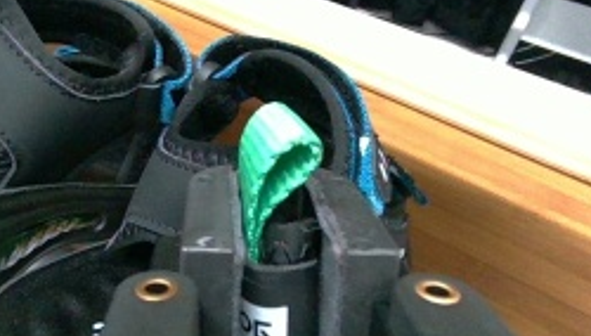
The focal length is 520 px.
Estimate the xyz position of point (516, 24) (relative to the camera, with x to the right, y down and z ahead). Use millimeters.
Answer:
(677, -447, 1727)

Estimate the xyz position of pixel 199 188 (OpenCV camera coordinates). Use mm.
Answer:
(-17, 4, 89)

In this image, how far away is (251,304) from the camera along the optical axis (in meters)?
0.08

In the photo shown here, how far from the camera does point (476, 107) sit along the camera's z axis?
0.36 m

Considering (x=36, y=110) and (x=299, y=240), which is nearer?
(x=299, y=240)

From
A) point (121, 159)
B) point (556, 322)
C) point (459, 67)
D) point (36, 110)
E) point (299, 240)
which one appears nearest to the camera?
point (299, 240)

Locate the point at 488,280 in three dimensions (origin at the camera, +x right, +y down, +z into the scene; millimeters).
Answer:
(79, 47, 229)

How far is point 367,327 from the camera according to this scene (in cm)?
7.7

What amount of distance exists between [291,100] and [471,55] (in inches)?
13.99

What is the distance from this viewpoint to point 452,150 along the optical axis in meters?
0.30

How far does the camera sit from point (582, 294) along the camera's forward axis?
0.773 feet

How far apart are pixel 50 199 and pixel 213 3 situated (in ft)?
1.09

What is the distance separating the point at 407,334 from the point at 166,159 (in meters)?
0.06

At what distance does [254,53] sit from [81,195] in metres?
0.06

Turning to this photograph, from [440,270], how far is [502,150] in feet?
0.38

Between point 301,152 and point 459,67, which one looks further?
point 459,67

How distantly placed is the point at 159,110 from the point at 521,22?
70.66 inches

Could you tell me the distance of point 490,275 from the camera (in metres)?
0.23

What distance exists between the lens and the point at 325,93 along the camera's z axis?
0.12m

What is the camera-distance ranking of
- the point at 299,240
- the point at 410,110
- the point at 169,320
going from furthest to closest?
1. the point at 410,110
2. the point at 299,240
3. the point at 169,320

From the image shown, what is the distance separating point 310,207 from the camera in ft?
0.30

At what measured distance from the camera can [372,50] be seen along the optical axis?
408mm

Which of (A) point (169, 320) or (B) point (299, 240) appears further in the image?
(B) point (299, 240)
